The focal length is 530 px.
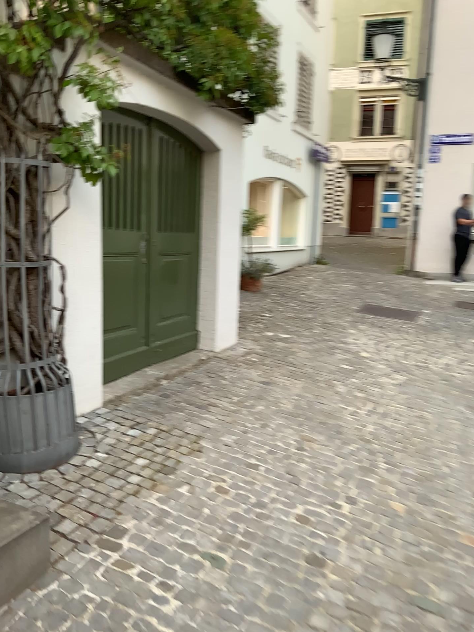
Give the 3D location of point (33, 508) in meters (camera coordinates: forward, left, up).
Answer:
(2.08, 0.79, -0.75)

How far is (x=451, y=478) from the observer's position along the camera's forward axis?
2.99 m

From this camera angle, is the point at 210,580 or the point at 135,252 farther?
the point at 135,252

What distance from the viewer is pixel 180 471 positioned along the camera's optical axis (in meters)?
2.72

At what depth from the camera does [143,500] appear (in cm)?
244

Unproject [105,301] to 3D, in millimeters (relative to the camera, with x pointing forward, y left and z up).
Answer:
(3668, 908, 97)

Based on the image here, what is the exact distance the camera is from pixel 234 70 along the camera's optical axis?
3811 millimetres

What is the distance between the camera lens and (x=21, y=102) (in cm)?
257

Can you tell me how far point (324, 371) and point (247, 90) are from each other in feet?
8.04

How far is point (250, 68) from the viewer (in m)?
4.18

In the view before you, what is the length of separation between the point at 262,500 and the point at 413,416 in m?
1.78

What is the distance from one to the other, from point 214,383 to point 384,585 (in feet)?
7.25

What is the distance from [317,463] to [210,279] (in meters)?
2.29

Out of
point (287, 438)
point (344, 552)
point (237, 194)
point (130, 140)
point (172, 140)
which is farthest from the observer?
point (237, 194)

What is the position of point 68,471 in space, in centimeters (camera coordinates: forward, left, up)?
(261, 83, -76)

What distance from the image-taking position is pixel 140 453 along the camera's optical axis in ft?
9.36

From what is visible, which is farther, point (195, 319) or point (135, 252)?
point (195, 319)

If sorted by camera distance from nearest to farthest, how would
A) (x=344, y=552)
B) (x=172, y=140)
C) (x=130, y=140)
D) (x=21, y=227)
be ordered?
1. (x=344, y=552)
2. (x=21, y=227)
3. (x=130, y=140)
4. (x=172, y=140)

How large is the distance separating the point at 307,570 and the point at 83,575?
858 mm

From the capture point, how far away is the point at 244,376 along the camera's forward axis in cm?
433

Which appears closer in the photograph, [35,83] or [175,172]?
[35,83]

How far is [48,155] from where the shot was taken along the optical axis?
2704mm

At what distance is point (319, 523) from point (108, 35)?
291 cm
